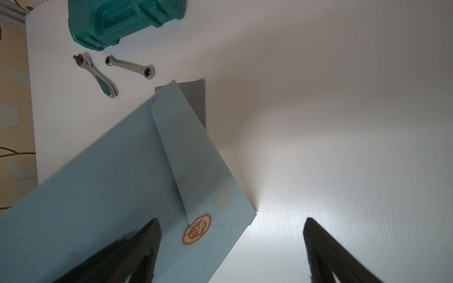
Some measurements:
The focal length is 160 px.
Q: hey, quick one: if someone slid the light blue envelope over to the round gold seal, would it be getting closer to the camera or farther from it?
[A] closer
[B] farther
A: [B]
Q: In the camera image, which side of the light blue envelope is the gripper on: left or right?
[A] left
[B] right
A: [B]
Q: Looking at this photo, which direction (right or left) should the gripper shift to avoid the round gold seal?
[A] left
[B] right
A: [B]
